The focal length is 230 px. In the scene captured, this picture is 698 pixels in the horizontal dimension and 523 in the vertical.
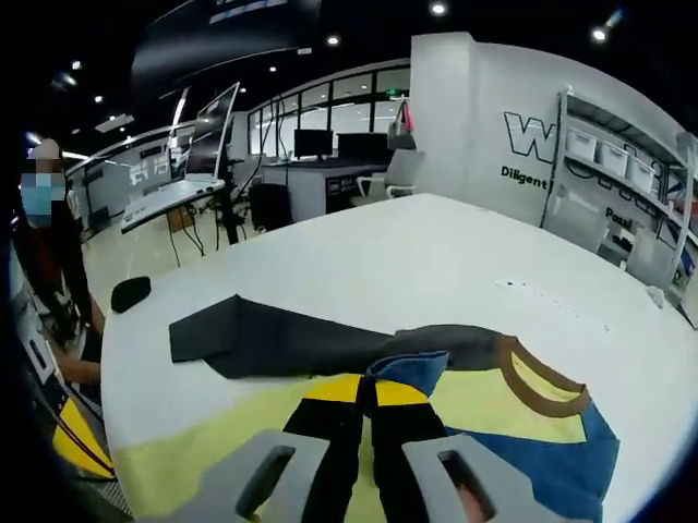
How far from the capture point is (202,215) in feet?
10.820

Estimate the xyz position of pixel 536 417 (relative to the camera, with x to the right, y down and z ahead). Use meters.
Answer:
(0.163, 0.137, 0.138)

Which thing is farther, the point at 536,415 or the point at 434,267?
the point at 434,267

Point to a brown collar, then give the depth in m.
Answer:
(545, 387), 0.163 m

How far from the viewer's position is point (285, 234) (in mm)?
485

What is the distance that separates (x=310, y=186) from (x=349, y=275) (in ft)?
6.413

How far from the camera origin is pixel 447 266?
1.293 ft

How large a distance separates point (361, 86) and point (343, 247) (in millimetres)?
4102

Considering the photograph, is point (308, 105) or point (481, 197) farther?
point (308, 105)

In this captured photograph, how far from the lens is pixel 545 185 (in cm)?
169.7

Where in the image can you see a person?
(49, 251)

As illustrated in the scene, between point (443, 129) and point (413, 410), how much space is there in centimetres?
266.8

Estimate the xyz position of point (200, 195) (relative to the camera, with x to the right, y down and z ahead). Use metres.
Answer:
(-0.353, -0.168, 0.389)

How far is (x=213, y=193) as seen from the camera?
1.370 ft

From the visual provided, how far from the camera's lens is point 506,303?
11.85 inches

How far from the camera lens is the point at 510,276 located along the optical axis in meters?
0.374

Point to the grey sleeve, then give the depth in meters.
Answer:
(284, 340), 0.224 meters

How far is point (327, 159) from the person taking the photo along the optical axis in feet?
8.875

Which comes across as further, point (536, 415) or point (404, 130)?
point (404, 130)

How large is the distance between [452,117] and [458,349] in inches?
101.37
